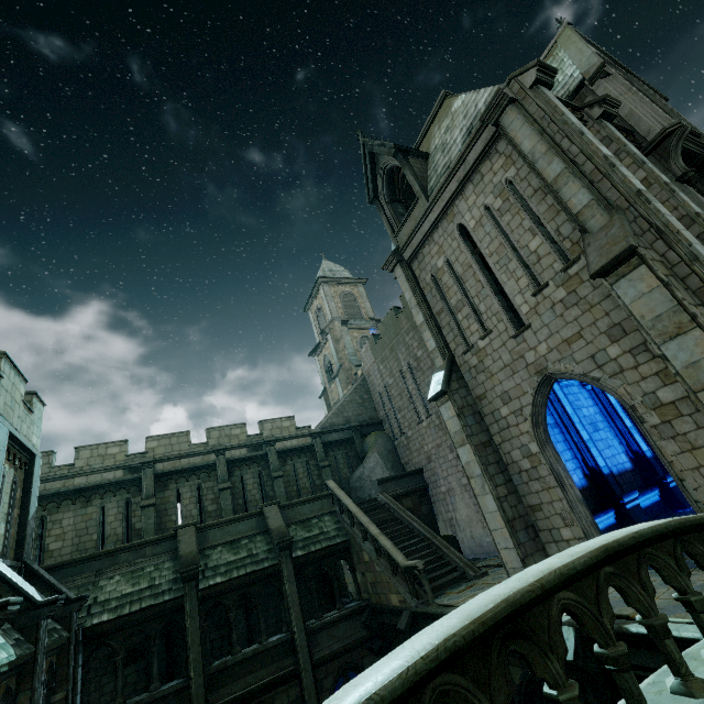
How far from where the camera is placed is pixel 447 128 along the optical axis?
14703 millimetres

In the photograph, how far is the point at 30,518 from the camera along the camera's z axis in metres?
11.8

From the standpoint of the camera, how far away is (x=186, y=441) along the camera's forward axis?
63.4ft

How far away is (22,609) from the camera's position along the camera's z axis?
848 cm

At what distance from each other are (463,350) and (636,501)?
25.3 ft

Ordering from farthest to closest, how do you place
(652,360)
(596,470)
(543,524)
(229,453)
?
(229,453) > (596,470) > (543,524) > (652,360)

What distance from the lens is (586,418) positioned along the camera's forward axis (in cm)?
1434

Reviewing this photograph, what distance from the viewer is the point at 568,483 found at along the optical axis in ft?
32.5

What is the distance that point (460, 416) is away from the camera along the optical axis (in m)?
11.8

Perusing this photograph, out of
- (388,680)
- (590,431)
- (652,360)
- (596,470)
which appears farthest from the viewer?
(590,431)

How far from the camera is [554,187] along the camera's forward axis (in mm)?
9078

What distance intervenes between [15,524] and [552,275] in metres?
18.2

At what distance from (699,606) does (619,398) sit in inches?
242

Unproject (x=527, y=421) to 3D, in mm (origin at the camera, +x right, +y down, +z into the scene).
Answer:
(5354, 2132, 10742)

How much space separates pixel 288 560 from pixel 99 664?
842cm

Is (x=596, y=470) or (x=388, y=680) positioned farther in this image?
(x=596, y=470)

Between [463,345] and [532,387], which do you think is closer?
[532,387]

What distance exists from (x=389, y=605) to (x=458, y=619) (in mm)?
12871

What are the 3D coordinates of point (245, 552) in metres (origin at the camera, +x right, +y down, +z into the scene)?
(-4.39, 8.31, 14.56)

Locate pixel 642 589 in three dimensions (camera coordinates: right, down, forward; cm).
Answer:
(273, 222, 330)

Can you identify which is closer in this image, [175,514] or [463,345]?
[463,345]

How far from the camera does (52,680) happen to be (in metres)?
10.1

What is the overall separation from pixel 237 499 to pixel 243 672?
779cm
